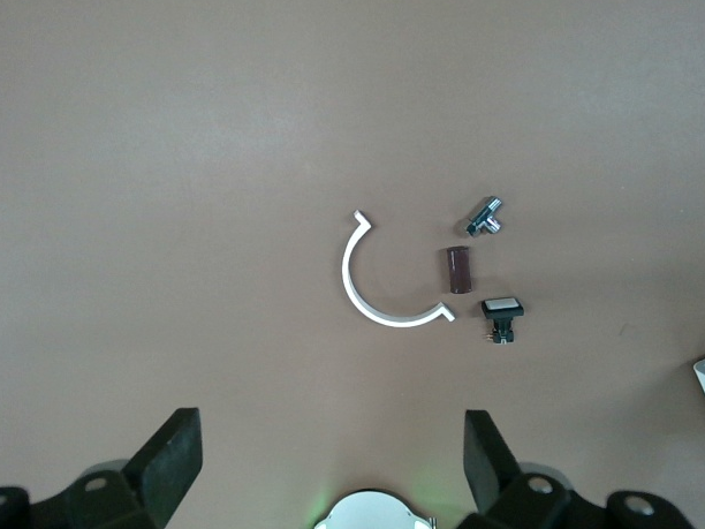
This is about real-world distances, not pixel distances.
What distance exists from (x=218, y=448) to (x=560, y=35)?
0.767 metres

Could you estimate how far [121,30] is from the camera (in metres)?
0.588

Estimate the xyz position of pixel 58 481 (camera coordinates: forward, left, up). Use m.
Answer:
(0.746, 0.491, -0.361)

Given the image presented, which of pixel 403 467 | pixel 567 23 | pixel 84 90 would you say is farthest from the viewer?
pixel 403 467

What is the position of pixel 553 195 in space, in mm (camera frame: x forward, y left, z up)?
(591, -269, 93)

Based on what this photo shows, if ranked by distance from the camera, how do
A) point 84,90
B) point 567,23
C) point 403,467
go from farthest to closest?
point 403,467 → point 84,90 → point 567,23

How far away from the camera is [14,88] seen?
61.4 cm

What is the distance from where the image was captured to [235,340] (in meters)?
0.669

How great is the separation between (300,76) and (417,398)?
1.586 ft

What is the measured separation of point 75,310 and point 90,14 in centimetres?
41.4

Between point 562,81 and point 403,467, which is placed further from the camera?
point 403,467

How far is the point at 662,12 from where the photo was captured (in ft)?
1.759

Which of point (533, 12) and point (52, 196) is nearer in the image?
point (533, 12)

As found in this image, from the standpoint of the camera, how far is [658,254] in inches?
23.51

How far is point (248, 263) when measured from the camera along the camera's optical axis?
0.642 m

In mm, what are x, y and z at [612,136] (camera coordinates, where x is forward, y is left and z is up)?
(570, -338, 166)

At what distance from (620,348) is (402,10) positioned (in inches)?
21.62

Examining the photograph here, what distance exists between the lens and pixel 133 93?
604 mm

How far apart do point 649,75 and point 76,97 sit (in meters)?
0.752

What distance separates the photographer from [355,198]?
0.612m

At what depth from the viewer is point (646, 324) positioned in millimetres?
619

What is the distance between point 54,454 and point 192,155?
549 millimetres
